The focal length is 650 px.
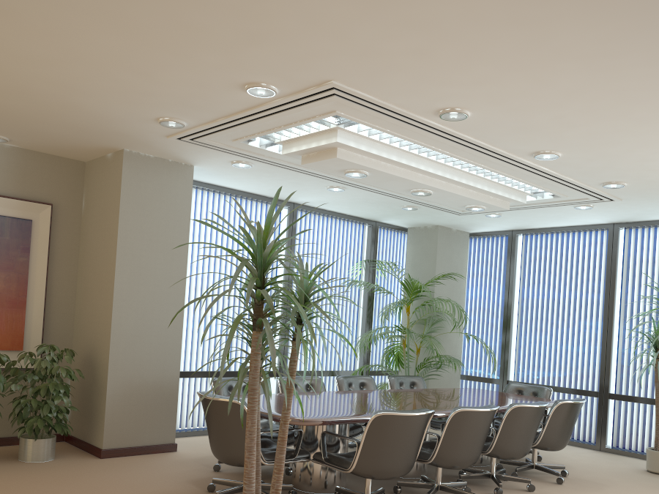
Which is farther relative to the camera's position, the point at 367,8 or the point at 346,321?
the point at 346,321

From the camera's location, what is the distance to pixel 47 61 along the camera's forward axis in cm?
432

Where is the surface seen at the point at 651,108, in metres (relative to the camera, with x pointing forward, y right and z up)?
(4.47, 2.15, 0.92)

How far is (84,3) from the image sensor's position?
3483 millimetres

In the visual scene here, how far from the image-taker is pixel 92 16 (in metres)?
3.63

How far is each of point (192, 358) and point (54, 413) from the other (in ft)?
6.69

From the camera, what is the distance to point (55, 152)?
22.3 ft

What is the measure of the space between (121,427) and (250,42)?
4.14m

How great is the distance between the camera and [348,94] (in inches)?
178

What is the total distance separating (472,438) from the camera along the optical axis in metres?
5.22

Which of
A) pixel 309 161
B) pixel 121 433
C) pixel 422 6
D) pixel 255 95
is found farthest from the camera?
pixel 121 433

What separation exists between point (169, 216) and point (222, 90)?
2420 mm

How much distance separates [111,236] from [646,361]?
668cm

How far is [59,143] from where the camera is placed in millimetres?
6385

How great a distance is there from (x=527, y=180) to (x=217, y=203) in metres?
3.67

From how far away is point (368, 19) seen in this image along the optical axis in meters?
3.46

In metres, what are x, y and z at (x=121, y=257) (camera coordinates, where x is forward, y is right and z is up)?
(6.36, -2.05, -0.10)

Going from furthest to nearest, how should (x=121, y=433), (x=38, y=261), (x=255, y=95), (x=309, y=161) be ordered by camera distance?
(x=38, y=261) → (x=121, y=433) → (x=309, y=161) → (x=255, y=95)

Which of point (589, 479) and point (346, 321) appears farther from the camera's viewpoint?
point (346, 321)

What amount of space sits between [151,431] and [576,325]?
233 inches

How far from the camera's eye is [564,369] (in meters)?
9.01

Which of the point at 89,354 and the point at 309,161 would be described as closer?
the point at 309,161

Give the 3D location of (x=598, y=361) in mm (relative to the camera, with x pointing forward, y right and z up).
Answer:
(8687, 3646, -1548)
